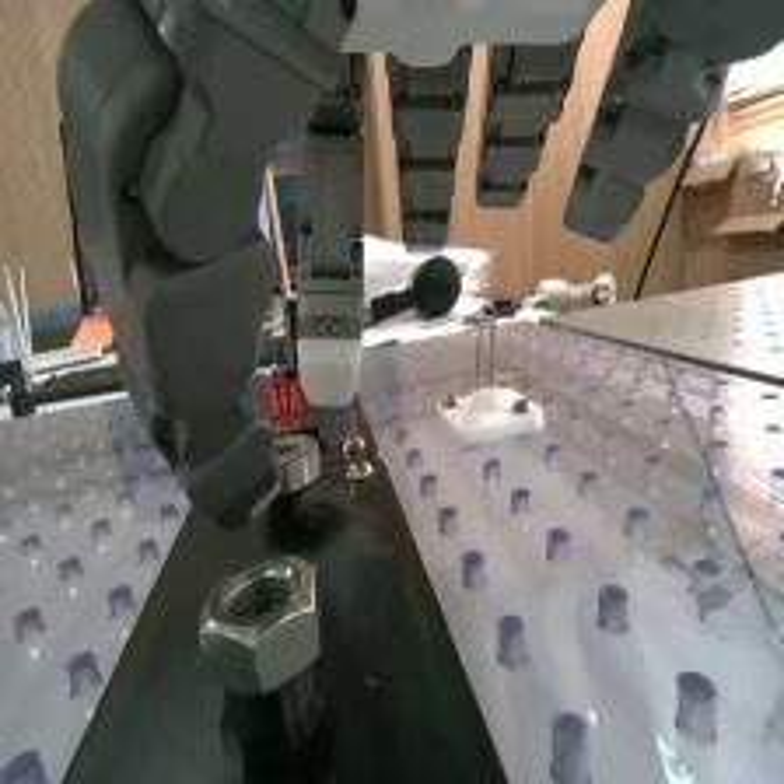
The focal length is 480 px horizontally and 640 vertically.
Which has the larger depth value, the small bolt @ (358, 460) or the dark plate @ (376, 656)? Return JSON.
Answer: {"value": "small bolt"}
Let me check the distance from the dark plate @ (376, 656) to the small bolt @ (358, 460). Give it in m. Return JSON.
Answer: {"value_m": 0.089}
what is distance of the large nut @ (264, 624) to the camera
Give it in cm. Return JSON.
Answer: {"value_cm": 7.3}
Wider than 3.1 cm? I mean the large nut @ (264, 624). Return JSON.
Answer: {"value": false}
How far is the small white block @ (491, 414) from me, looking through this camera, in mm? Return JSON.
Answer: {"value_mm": 206}
